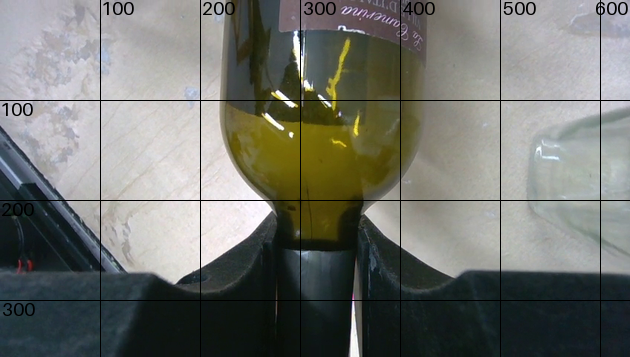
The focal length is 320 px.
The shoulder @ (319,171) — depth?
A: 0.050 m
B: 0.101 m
B

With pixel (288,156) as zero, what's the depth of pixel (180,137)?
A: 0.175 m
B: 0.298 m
A

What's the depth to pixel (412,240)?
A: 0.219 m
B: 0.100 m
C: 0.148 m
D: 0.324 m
A

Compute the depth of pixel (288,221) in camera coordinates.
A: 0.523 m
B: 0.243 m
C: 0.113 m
C

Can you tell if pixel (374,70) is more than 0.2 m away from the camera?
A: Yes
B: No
B

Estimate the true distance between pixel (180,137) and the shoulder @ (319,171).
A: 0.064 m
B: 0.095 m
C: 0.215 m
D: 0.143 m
C

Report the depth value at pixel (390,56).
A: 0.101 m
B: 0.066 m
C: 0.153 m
A

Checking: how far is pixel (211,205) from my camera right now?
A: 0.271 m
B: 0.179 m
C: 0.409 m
A

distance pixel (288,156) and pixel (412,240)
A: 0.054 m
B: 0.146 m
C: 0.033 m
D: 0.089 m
B

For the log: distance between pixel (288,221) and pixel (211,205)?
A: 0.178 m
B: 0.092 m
A

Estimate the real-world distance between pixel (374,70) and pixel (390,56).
0.008 m.

